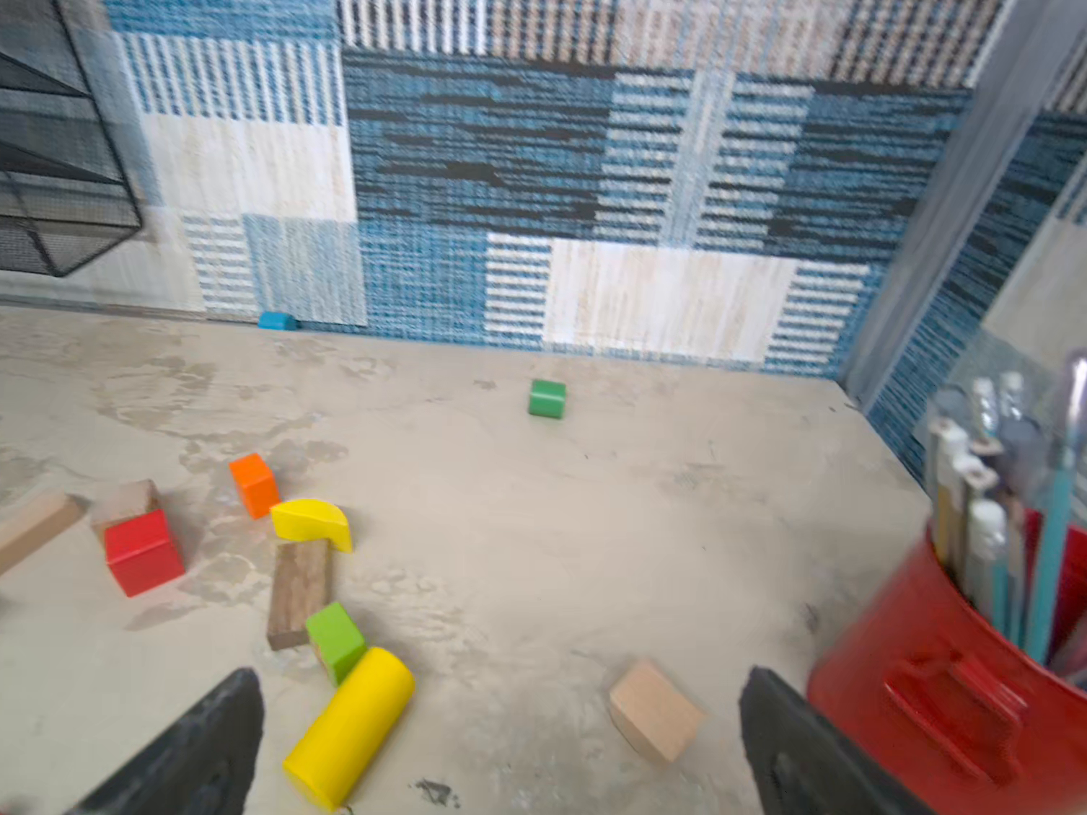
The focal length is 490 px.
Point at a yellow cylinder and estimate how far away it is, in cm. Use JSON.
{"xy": [326, 764], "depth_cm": 20.2}
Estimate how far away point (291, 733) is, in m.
0.237
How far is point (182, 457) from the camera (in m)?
0.379
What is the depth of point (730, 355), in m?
0.556
